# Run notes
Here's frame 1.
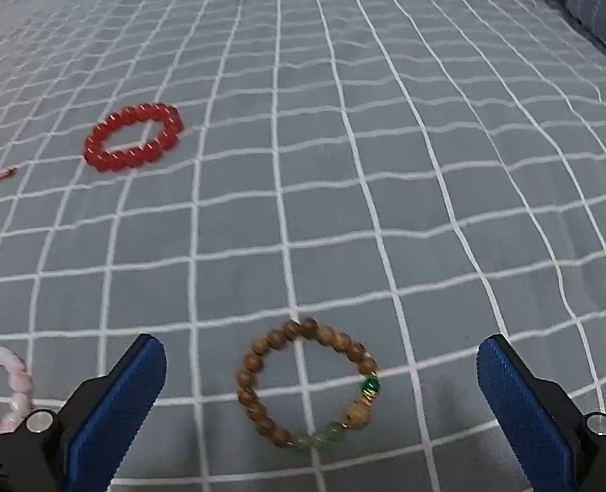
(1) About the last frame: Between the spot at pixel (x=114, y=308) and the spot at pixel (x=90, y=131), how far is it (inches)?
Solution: distance from the spot at pixel (x=90, y=131) to the spot at pixel (x=114, y=308) is roughly 6.7 inches
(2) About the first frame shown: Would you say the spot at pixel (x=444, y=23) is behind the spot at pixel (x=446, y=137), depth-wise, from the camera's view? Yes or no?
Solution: yes
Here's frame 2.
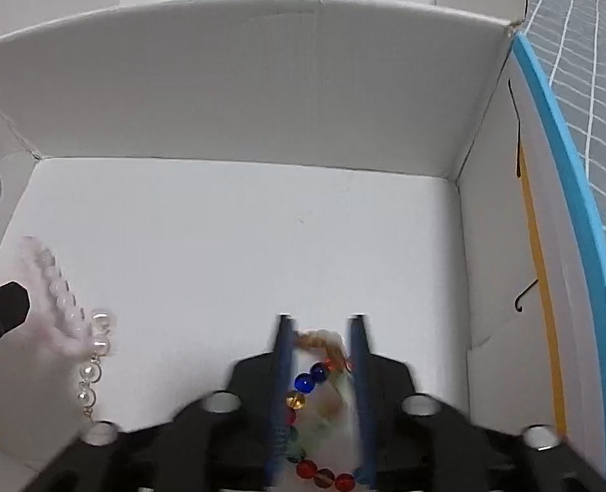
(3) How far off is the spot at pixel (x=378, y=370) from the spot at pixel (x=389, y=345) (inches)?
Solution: From the spot at pixel (x=389, y=345) to the spot at pixel (x=378, y=370) it is 4.5 inches.
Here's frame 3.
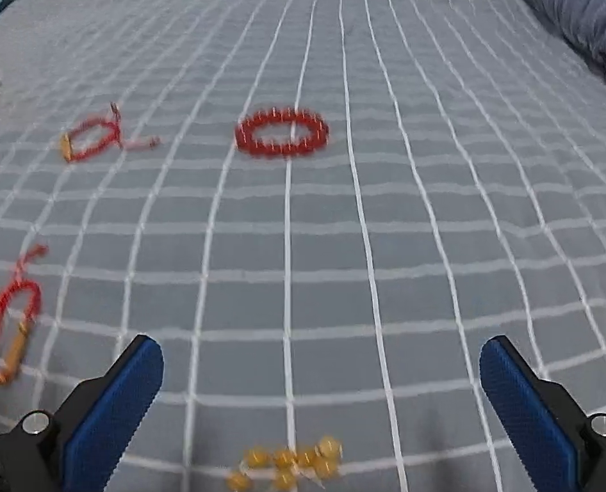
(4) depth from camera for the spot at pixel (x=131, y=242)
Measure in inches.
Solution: The spot at pixel (x=131, y=242) appears at a camera distance of 9.6 inches.
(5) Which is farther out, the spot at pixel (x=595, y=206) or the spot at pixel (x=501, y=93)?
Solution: Of the spot at pixel (x=595, y=206) and the spot at pixel (x=501, y=93), the camera is farther from the spot at pixel (x=501, y=93).
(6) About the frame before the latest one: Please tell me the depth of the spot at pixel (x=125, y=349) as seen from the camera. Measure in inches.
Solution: The spot at pixel (x=125, y=349) is at a depth of 7.9 inches.
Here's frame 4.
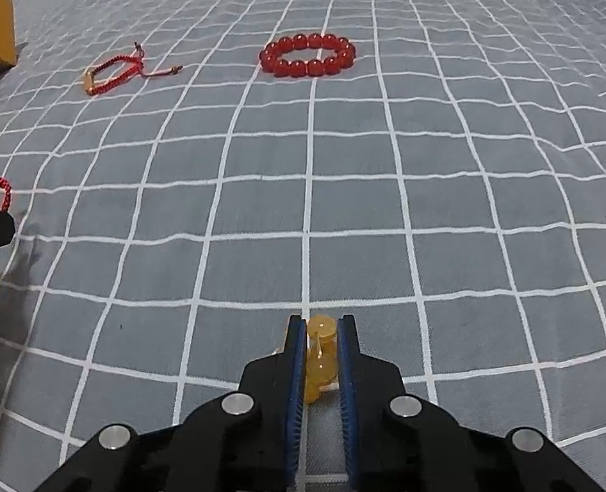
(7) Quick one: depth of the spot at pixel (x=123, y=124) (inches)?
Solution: Along the camera's viewing axis, the spot at pixel (x=123, y=124) is 10.2 inches out.
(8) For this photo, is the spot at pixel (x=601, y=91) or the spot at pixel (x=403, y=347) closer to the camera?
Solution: Looking at the spot at pixel (x=601, y=91) and the spot at pixel (x=403, y=347), the camera sits closer to the spot at pixel (x=403, y=347).
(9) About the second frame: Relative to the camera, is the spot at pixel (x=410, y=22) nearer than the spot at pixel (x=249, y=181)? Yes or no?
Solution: yes
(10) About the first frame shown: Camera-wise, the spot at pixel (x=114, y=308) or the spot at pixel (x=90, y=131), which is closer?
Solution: For the spot at pixel (x=114, y=308) versus the spot at pixel (x=90, y=131), closer to the camera is the spot at pixel (x=114, y=308).
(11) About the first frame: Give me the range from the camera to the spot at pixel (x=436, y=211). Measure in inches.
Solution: The depth of the spot at pixel (x=436, y=211) is 8.3 inches.
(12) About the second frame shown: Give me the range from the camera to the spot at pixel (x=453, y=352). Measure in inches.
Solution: Seen from the camera, the spot at pixel (x=453, y=352) lies at a depth of 7.5 inches.
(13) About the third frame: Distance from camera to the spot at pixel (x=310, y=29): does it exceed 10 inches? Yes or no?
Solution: yes
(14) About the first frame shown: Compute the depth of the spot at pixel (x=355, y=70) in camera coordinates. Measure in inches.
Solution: Measured from the camera, the spot at pixel (x=355, y=70) is 11.8 inches away.
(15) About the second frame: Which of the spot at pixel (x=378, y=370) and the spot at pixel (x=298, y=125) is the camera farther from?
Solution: Looking at the spot at pixel (x=378, y=370) and the spot at pixel (x=298, y=125), the one further back is the spot at pixel (x=298, y=125).
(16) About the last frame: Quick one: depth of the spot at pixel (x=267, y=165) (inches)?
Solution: The camera depth at the spot at pixel (x=267, y=165) is 8.5 inches.
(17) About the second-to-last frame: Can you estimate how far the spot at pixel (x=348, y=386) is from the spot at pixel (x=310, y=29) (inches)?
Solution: From the spot at pixel (x=310, y=29) to the spot at pixel (x=348, y=386) it is 21.2 inches.
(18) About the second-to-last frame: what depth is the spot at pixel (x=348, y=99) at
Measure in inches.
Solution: Measured from the camera, the spot at pixel (x=348, y=99) is 14.9 inches away.
